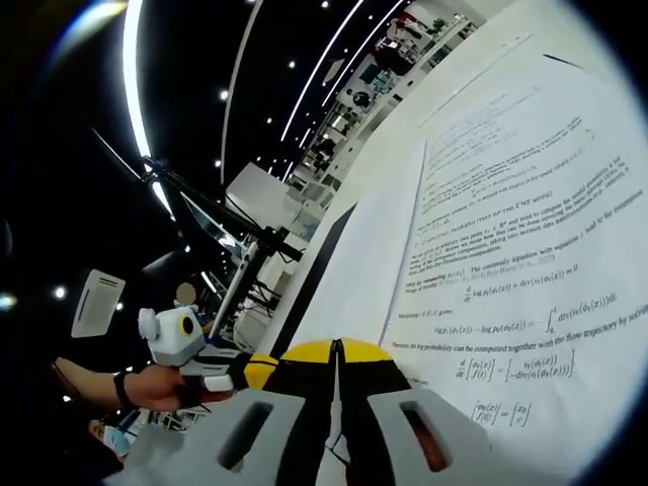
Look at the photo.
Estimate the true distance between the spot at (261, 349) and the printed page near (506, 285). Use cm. 47.8 centimetres
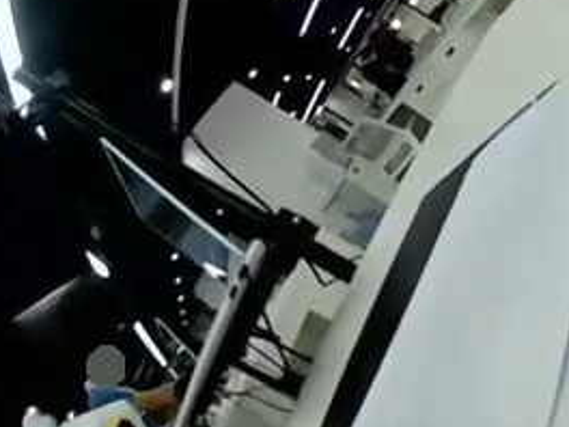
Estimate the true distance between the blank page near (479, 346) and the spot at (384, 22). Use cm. 571.4 centimetres
